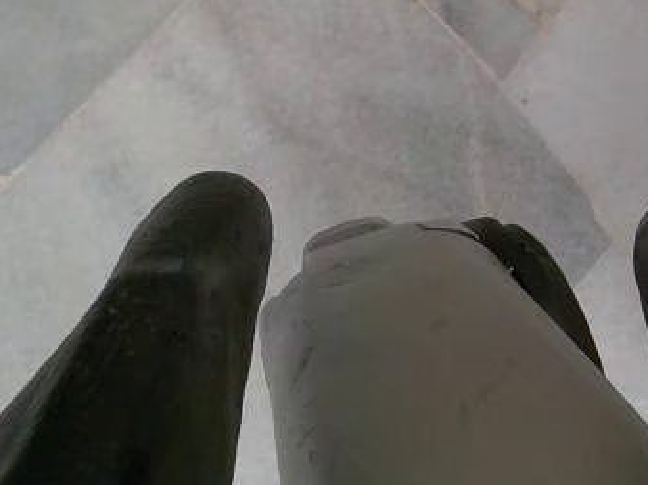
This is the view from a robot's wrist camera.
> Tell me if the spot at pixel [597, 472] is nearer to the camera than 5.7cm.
no
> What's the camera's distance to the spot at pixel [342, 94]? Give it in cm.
51.8
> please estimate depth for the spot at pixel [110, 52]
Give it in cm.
52.7
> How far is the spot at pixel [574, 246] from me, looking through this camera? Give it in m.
0.505
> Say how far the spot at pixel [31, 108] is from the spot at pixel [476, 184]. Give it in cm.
29.4
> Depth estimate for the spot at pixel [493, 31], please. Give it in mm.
518
